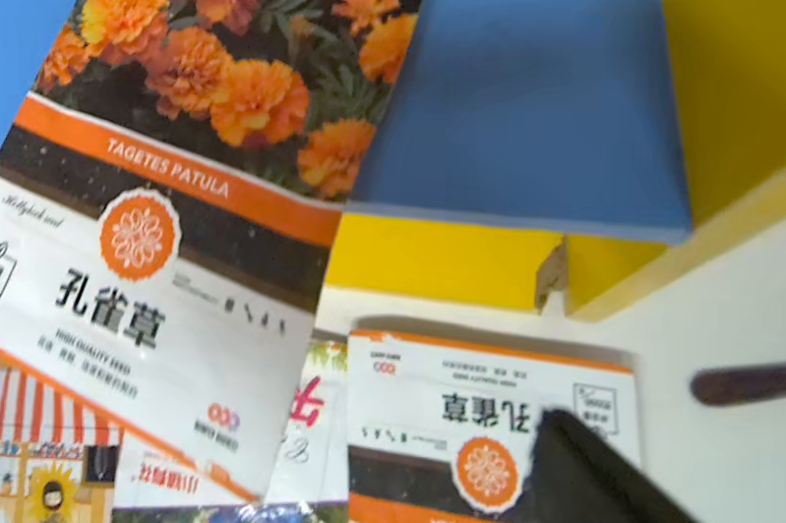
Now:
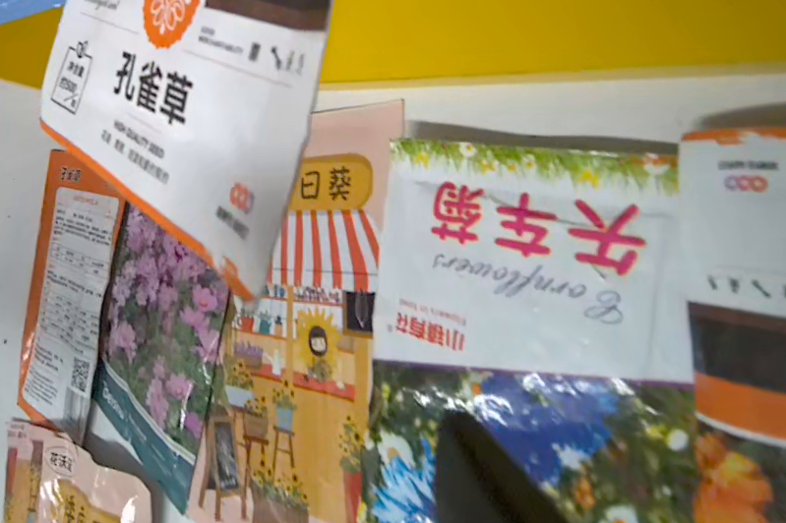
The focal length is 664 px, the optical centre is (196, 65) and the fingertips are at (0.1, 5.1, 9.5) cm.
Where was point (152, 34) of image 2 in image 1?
[114, 264]
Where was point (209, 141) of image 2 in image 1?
[183, 368]
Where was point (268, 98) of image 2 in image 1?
[248, 346]
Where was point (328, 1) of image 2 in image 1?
[308, 289]
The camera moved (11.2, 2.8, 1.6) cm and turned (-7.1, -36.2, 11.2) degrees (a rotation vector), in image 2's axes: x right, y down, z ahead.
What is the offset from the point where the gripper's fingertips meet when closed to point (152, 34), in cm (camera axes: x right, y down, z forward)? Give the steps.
Match in image 1: (114, 264)
Lens distortion: small
With the camera's turn undone = (114, 264) rotated by (7.1, 36.2, -11.2) degrees = (600, 166)
Disparity in x = 600 - 152 = 448 px
Pixels from centre = 600 - 196 = 404 px
Depth = (focal length · move right - pixels from centre · move ahead) / disparity = (664 · 11.2 - 404 · 1.6) / 448 = (7436.8 - 646.4) / 448 = 6790.4 / 448 = 15.2 cm
Right of the camera = (x - centre x) · depth / focal length = (152 - 196) · 15.2 / 664 = -1.0 cm
Down from the camera = (y - centre y) · depth / focal length = (34 - 65) · 15.2 / 664 = -0.7 cm
From the fingertips = (right, down, depth) - fingertips = (-1.0, -0.7, 15.2) - (0.1, 5.1, 9.5) = (-1.1, -5.8, 5.7) cm
Between the fingers? no
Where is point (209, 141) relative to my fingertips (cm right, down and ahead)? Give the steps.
Match in image 1: (183, 368)
Lens distortion: small
With the camera's turn undone = (183, 368) rotated by (7.1, 36.2, -11.2) degrees = (718, 282)
Disparity in x = 718 - 209 = 509 px
Pixels from centre = 718 - 196 = 522 px
Depth = (focal length · move right - pixels from centre · move ahead) / disparity = (664 · 11.2 - 522 · 1.6) / 509 = (7436.8 - 835.2) / 509 = 6601.6 / 509 = 13.0 cm
Right of the camera = (x - centre x) · depth / focal length = (209 - 196) · 13.0 / 664 = 0.3 cm
Down from the camera = (y - centre y) · depth / focal length = (141 - 65) · 13.0 / 664 = 1.5 cm
From the fingertips = (right, down, depth) - fingertips = (0.3, 1.5, 13.0) - (0.1, 5.1, 9.5) = (0.2, -3.6, 3.5) cm
Between the fingers? no
